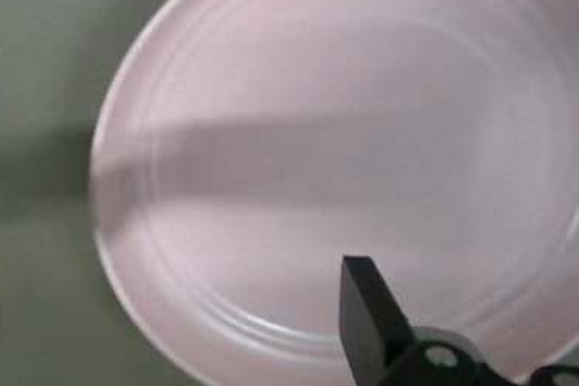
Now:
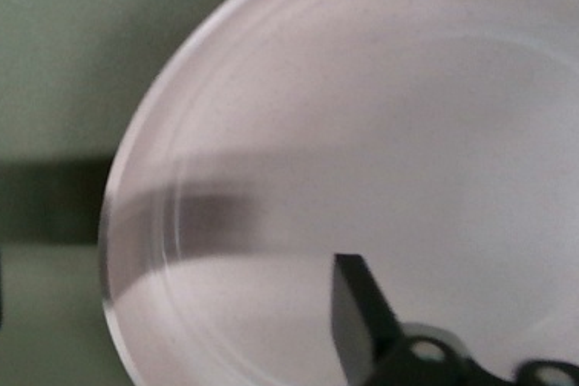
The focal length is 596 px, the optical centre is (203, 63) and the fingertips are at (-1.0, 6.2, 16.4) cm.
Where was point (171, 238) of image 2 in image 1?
[151, 190]
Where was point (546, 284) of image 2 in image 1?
[461, 224]
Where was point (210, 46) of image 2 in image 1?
[170, 29]
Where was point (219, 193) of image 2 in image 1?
[188, 150]
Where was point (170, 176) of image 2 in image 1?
[147, 137]
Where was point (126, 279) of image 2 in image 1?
[115, 227]
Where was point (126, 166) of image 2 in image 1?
[106, 131]
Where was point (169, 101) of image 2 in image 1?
[139, 75]
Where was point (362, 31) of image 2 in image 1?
[293, 15]
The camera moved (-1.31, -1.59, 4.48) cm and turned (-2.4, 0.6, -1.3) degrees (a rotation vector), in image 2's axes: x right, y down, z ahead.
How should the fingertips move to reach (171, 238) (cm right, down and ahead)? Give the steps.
In image 1: (151, 190)
Lens distortion: small
Corrected for the turn = (151, 190) rotated by (2.4, -0.6, 1.3) degrees = (143, 163)
Parallax in y = 163 - 238 = -75 px
Pixels from centre = 163 - 63 = 100 px
Depth = (focal length * move down - pixels from centre * move ahead) / parallax = (596 * (-1.59) - 100 * 4.48) / (-75) = (-947.64 - 448) / (-75) = -1395.64 / (-75) = 18.6 cm
Right of the camera = (x - centre x) * depth / focal length = (171 - 203) * 18.6 / 596 = -1.0 cm
Down from the camera = (y - centre y) * depth / focal length = (238 - 63) * 18.6 / 596 = 5.5 cm
From the fingertips = (right, down, depth) - fingertips = (-1.0, 5.5, 18.6) - (-1.0, 6.2, 16.4) = (0.0, -0.7, 2.2) cm
Between the fingers? no
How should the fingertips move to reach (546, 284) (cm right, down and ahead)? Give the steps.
In image 1: (461, 224)
Lens distortion: small
Corrected for the turn = (461, 224) rotated by (2.4, -0.6, 1.3) degrees = (448, 202)
Parallax in x = 448 - 546 = -98 px
Pixels from centre = 448 - 203 = 245 px
Depth = (focal length * move right - pixels from centre * move ahead) / parallax = (596 * (-1.31) - 245 * 4.48) / (-98) = (-780.76 - 1097.6) / (-98) = -1878.36 / (-98) = 19.2 cm
Right of the camera: about 11.2 cm
Down from the camera: about 7.2 cm
From the fingertips = (right, down, depth) - fingertips = (11.2, 7.2, 19.2) - (-1.0, 6.2, 16.4) = (12.2, 1.0, 2.8) cm
Between the fingers? no
